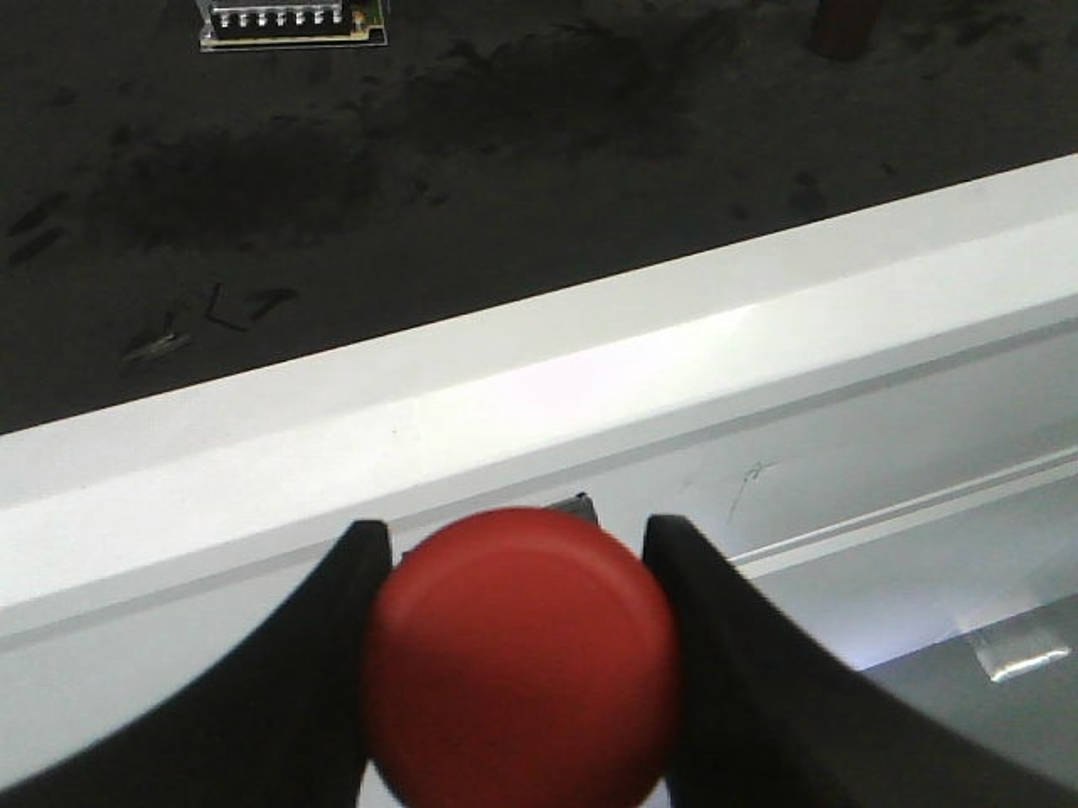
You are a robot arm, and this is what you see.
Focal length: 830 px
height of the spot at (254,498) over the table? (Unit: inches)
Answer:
0.8
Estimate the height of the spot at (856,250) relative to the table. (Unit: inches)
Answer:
0.8
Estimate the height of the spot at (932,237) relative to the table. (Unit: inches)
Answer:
0.8
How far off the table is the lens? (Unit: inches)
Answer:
10.2
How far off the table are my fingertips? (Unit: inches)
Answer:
5.6
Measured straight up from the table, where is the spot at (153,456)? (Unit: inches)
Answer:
1.1
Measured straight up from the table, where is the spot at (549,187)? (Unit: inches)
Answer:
0.0
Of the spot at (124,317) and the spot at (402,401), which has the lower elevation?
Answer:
spot at (124,317)
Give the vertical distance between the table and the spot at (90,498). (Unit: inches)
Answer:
1.1
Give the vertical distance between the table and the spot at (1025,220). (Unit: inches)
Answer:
0.8
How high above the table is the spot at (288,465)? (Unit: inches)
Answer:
0.9
